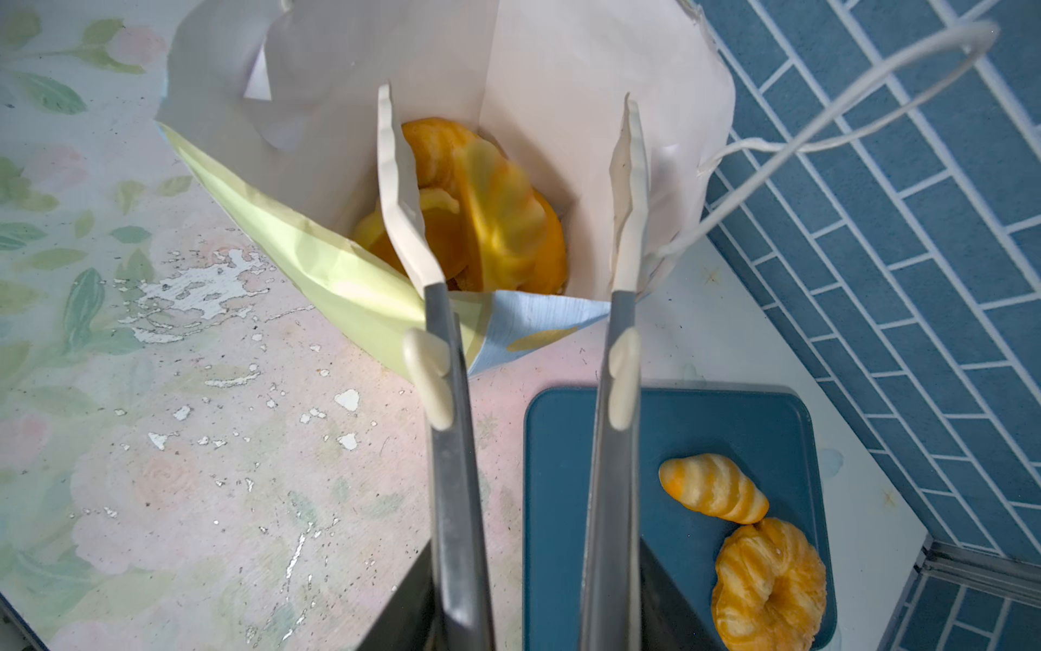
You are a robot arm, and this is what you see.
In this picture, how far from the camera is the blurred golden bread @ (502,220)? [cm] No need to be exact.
23 cm
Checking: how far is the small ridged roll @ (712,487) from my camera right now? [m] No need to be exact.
0.38 m
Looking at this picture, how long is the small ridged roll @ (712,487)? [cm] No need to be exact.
13 cm
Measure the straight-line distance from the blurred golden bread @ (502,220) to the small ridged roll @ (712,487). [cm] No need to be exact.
33 cm
